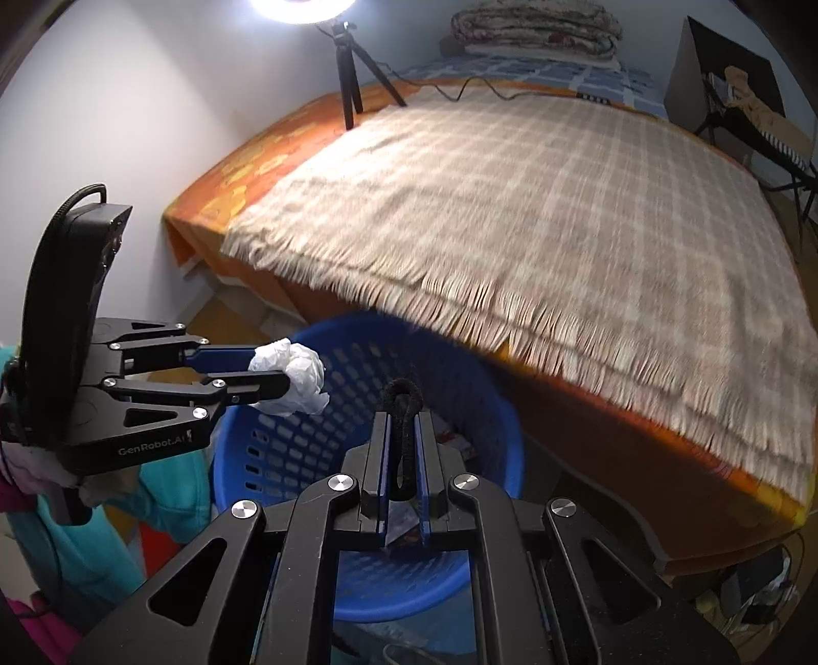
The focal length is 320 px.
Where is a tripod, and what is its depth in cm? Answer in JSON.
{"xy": [350, 82], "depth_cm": 41.9}
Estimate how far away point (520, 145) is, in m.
0.287
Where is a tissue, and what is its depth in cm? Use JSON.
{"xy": [294, 376], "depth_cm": 17.8}
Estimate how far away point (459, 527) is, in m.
0.065
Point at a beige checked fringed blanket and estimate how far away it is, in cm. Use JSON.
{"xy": [512, 205], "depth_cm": 22.9}
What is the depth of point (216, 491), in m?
0.209
